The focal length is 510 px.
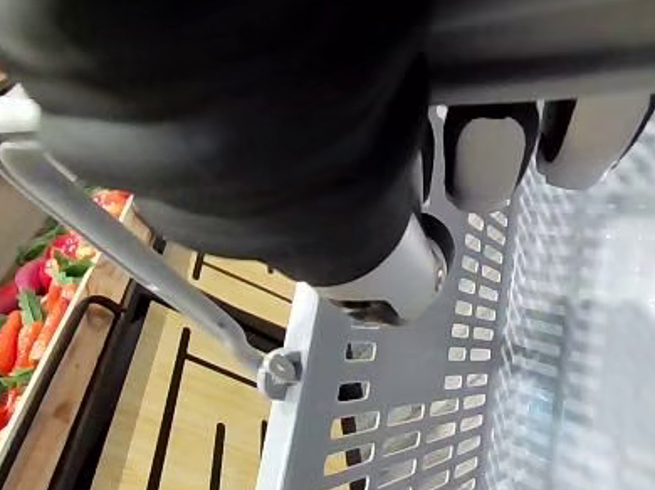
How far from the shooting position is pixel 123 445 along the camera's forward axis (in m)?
0.681

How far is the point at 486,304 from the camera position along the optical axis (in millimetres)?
319

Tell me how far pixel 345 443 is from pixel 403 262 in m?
0.153

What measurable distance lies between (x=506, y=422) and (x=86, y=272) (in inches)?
29.20

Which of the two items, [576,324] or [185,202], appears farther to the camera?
[576,324]

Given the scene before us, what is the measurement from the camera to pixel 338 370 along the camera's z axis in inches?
8.37

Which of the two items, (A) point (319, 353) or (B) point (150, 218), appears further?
(A) point (319, 353)

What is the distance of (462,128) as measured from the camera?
0.274 ft

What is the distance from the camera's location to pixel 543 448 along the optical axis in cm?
29.9

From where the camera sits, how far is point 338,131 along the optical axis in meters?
0.054

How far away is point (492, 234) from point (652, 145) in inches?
4.46

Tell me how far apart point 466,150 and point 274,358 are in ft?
0.409

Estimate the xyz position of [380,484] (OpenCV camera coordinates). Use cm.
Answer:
(2.7, 12.1, 25.7)

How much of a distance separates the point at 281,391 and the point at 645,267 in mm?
231

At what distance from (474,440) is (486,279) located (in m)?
0.100

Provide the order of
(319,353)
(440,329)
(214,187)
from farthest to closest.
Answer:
1. (440,329)
2. (319,353)
3. (214,187)

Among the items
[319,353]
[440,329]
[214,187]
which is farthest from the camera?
[440,329]

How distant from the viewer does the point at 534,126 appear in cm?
8.4

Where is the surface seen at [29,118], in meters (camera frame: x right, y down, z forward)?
(-0.055, -0.024, 0.102)

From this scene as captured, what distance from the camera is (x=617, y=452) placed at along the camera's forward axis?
274mm

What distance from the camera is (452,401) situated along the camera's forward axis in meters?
0.300

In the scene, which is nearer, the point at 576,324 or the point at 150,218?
the point at 150,218

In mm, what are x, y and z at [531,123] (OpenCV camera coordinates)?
(35, -21, 83)
